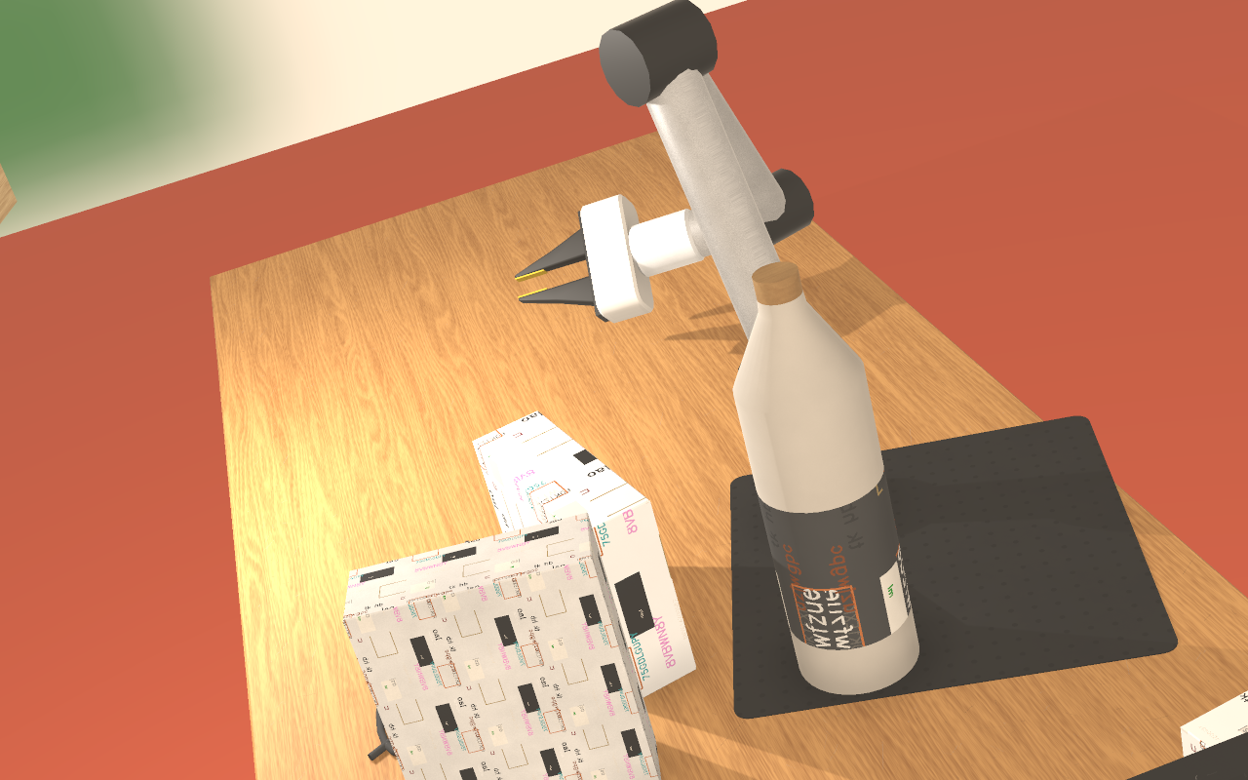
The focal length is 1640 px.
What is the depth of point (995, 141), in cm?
407.9
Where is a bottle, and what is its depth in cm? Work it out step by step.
Position in the image: (823, 493)
Endpoints: (757, 490), (882, 465)
Span in pixels = √((882 − 757)² + (490 − 465)²) = 127 px
Actual span ≈ 8.5 cm
Depth = focal length × actual span / span in pixels = 1640 × 8.5 / 127 = 109.8 cm
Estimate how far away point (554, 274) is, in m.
1.942
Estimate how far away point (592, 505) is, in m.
1.166
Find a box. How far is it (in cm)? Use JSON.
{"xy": [622, 523], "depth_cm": 114.9}
